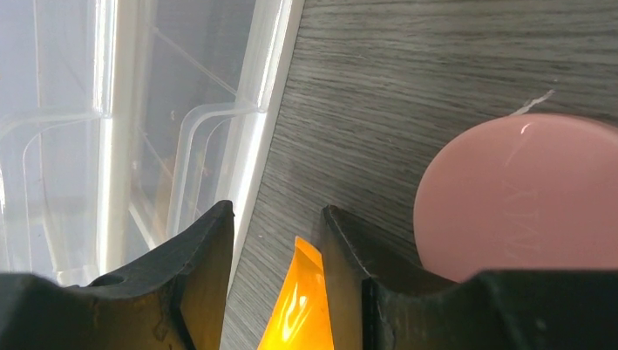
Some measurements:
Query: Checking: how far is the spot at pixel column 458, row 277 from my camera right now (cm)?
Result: Estimated at 9.8 cm.
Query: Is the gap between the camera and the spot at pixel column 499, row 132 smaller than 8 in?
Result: Yes
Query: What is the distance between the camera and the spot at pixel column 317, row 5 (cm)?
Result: It's roughly 14.6 cm from the lens.
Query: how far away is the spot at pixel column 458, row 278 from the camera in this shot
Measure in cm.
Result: It's 9.7 cm away.
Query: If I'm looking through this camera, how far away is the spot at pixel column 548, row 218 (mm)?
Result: Roughly 81 mm from the viewpoint.
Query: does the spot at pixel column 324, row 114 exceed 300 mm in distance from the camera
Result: No
